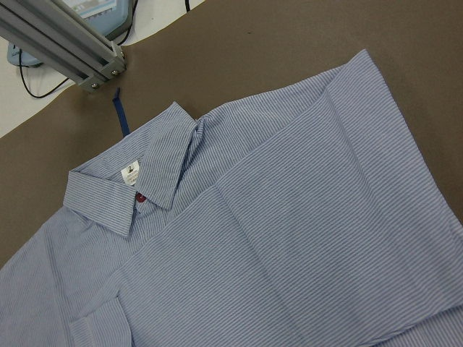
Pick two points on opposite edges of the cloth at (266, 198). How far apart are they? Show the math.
Real size ≈ 39.4 cm
Opposite edges: (65, 199), (443, 198)
Size in the image = √((443 - 65)² + (199 - 198)²) = 378 px
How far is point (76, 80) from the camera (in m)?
0.420
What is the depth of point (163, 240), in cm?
35.2
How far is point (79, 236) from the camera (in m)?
0.397
